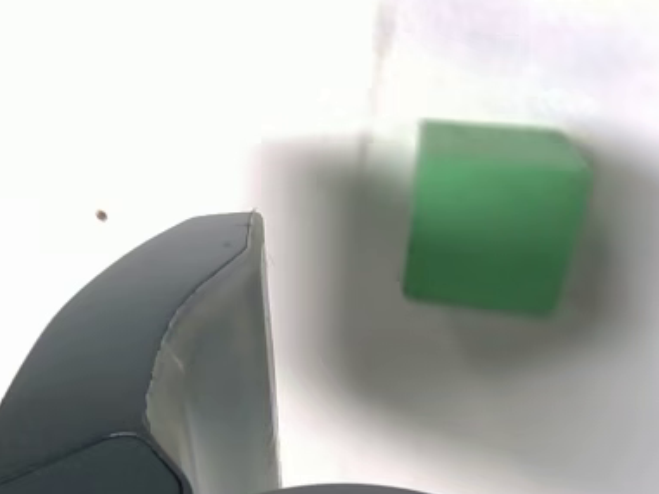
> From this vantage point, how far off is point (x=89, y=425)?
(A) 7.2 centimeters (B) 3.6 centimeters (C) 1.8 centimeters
A
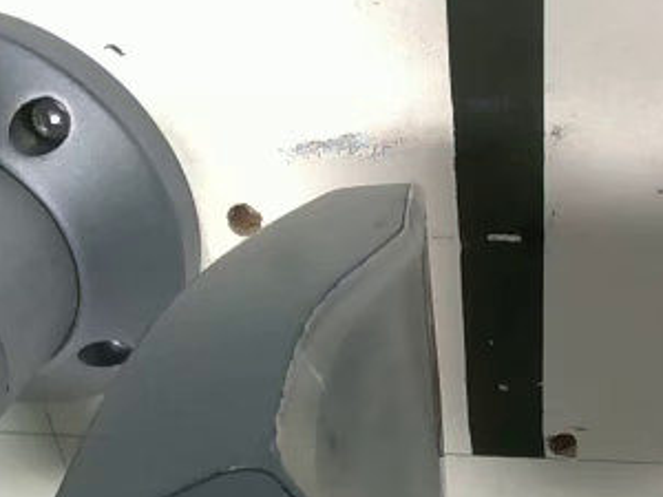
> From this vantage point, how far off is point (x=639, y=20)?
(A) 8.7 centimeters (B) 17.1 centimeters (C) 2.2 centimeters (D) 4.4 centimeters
B
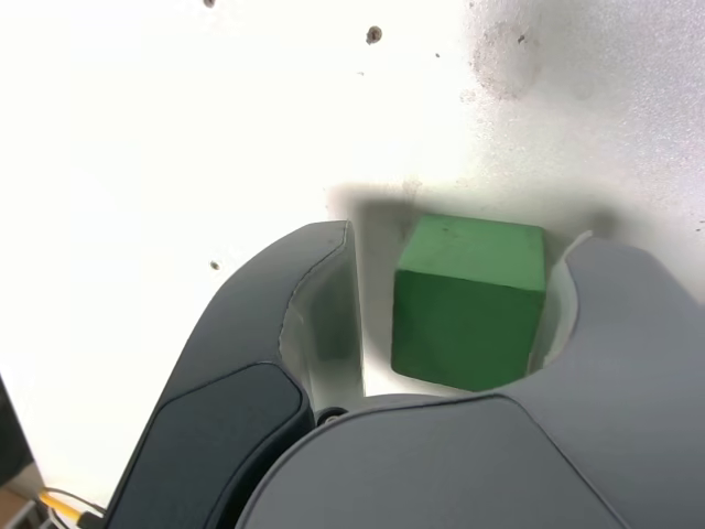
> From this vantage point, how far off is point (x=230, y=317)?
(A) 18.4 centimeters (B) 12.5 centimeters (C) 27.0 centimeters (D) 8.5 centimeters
D
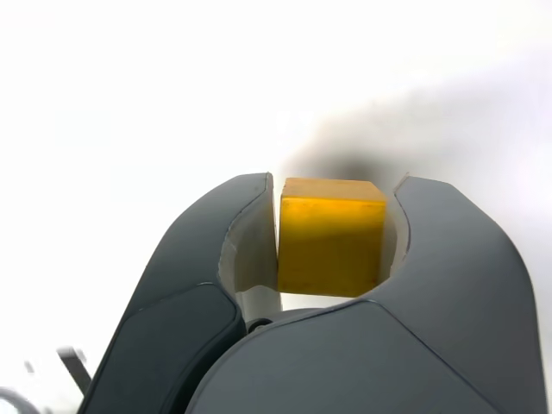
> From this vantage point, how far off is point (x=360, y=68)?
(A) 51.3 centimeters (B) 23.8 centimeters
B
